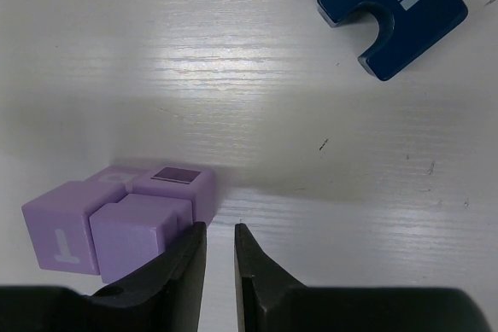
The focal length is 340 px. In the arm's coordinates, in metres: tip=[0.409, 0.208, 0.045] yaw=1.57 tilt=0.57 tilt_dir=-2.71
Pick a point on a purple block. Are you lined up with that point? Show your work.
Purple block: at (56, 215)
Where the gripper would land: (234, 206)
Offset right in the picture ≈ -0.053 m
Offset up in the picture ≈ 0.017 m, after correcting for the viewing angle (in raw pixels, the point is below the landing spot)
Picture right, in the arm's axes = (cos(yaw), sin(yaw)) = (cos(1.57), sin(1.57)) = (0.001, 1.000)
Picture up, in the arm's axes = (-sin(yaw), cos(yaw)) = (-1.000, 0.001)
Move = offset right * picture right + offset up * picture up = -0.053 * (0.001, 1.000) + 0.017 * (-1.000, 0.001) = (-0.017, -0.053) m
Goal = tip + move = (0.409, 0.208) + (-0.017, -0.053) = (0.392, 0.155) m
Length of the move = sqrt((-0.017)^2 + (-0.053)^2) = 0.056 m
Lined up (within 0.02 m)? 0.056 >= 0.02, so no
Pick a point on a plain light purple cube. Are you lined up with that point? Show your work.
Plain light purple cube: at (132, 231)
Where the gripper would land: (234, 206)
Offset right in the picture ≈ -0.021 m
Offset up in the picture ≈ 0.014 m, after correcting for the viewing angle (in raw pixels, the point is below the landing spot)
Picture right, in the arm's axes = (cos(yaw), sin(yaw)) = (cos(1.57), sin(1.57)) = (0.001, 1.000)
Picture up, in the arm's axes = (-sin(yaw), cos(yaw)) = (-1.000, 0.001)
Move = offset right * picture right + offset up * picture up = -0.021 * (0.001, 1.000) + 0.014 * (-1.000, 0.001) = (-0.014, -0.021) m
Goal = tip + move = (0.409, 0.208) + (-0.014, -0.021) = (0.395, 0.187) m
Length of the move = sqrt((-0.014)^2 + (-0.021)^2) = 0.025 m
Lined up (within 0.02 m)? 0.025 >= 0.02, so no
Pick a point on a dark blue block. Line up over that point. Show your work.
Dark blue block: at (415, 14)
Where the gripper would land: (234, 206)
Offset right in the picture ≈ 0.064 m
Offset up in the picture ≈ 0.084 m
Picture right, in the arm's axes = (cos(yaw), sin(yaw)) = (cos(1.57), sin(1.57)) = (0.001, 1.000)
Picture up, in the arm's axes = (-sin(yaw), cos(yaw)) = (-1.000, 0.001)
Move = offset right * picture right + offset up * picture up = 0.064 * (0.001, 1.000) + 0.084 * (-1.000, 0.001) = (-0.084, 0.064) m
Goal = tip + move = (0.409, 0.208) + (-0.084, 0.064) = (0.325, 0.272) m
Length of the move = sqrt((-0.084)^2 + 0.064^2) = 0.106 m
Lined up before the move (within 0.02 m)? 0.106 >= 0.02, so no
